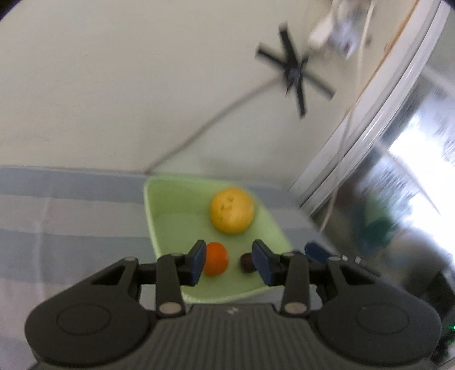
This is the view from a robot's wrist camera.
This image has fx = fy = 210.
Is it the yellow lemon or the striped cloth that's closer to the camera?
the striped cloth

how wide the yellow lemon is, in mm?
about 60 mm

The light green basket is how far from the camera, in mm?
about 284 mm

